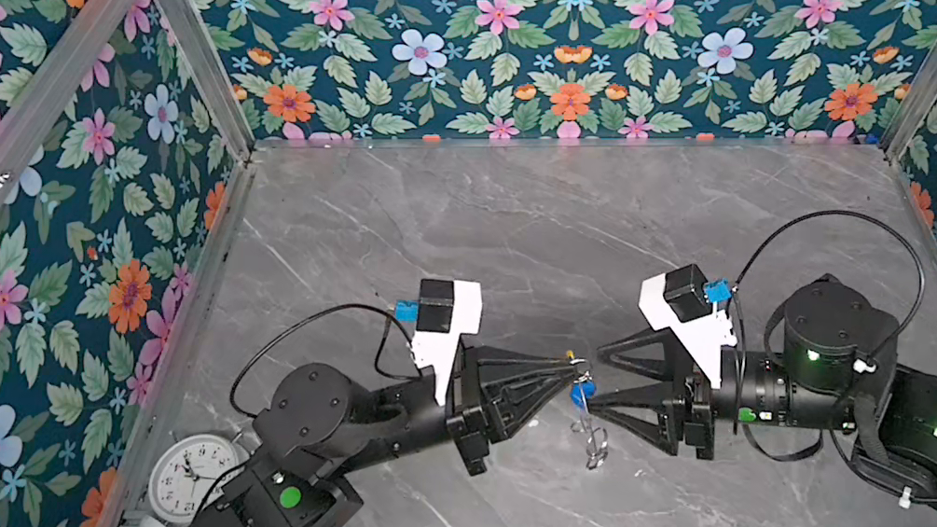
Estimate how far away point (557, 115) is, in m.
1.232
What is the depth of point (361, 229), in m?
1.117
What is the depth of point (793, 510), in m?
0.843
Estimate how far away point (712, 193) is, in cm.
116.5
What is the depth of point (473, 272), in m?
1.058
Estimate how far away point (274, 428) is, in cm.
47.3
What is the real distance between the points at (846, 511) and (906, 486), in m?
0.442
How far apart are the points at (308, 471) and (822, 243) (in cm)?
88.2
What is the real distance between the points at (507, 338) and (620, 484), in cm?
25.1
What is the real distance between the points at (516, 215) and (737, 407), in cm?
65.4
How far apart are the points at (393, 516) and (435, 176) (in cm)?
55.3
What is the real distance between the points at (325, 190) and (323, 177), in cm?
2.6
